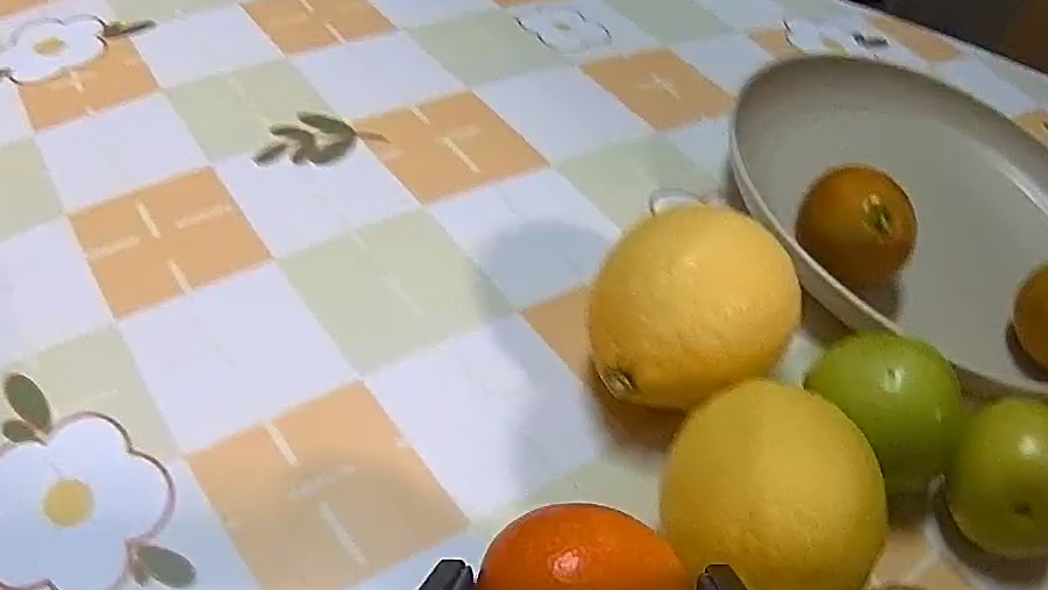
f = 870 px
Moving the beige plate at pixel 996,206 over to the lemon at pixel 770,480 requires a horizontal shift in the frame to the left.
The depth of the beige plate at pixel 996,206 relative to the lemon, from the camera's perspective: farther.
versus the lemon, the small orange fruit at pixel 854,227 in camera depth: farther
